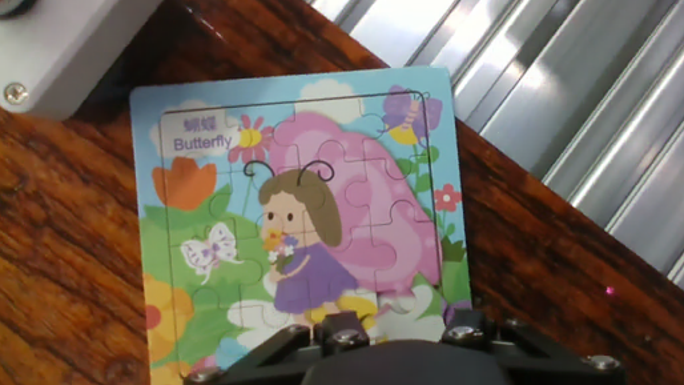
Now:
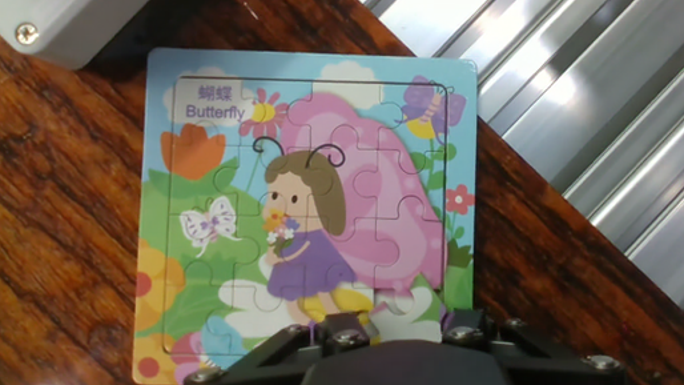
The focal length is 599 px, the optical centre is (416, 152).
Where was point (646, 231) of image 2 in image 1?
[625, 202]
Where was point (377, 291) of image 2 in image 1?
[379, 294]
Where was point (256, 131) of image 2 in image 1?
[245, 156]
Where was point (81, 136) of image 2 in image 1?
[73, 181]
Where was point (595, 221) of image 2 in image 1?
[575, 202]
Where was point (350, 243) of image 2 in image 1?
[348, 252]
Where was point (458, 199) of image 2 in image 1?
[446, 197]
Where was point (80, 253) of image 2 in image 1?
[86, 294]
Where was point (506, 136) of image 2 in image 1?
[484, 132]
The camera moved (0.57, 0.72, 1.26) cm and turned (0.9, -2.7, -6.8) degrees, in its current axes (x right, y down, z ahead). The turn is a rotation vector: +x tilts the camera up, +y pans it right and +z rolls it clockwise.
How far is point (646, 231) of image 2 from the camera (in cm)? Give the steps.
Match in image 1: (625, 202)
Lens distortion: small
With the camera's turn undone = (625, 202) rotated by (-0.9, 2.7, 6.8) degrees = (649, 239)
Shift in y = 239 − 231 = 8 px, too small to triangulate
Estimated depth ≈ 27.8 cm
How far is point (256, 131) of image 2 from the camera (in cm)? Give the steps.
Match in image 1: (245, 156)
Lens distortion: small
With the camera's turn undone = (245, 156) rotated by (-0.9, 2.7, 6.8) degrees = (275, 147)
Shift in x = 275 − 256 = 19 px
Pixels from centre = 275 − 416 = -141 px
Depth = (focal length × move right − pixels from centre × move ahead) / shift = (599 × 0.57 − (-141) × 1.26) / 19 = (341.43 − (-177.66)) / 19 = 519.09 / 19 = 27.3 cm
